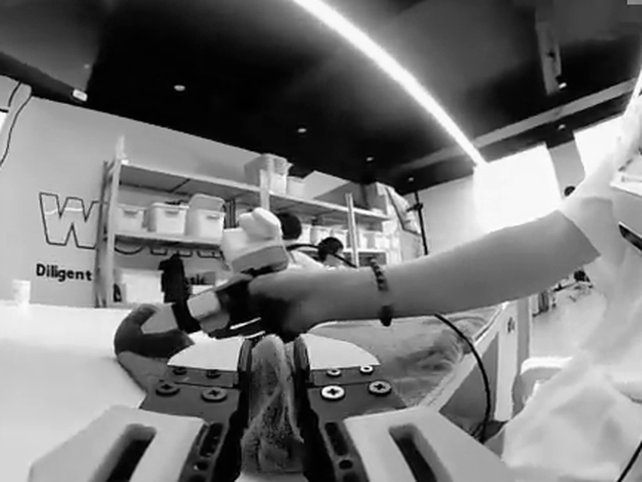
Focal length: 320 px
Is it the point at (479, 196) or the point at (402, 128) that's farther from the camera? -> the point at (479, 196)
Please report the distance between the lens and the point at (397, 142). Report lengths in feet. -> 14.4 feet
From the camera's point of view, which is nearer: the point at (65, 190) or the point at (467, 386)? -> the point at (467, 386)
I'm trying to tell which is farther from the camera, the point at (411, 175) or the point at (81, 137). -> the point at (411, 175)
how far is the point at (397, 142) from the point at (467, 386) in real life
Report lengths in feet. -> 14.3 feet
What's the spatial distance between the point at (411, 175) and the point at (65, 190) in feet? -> 17.9 feet
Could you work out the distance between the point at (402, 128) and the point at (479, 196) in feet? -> 8.2 feet
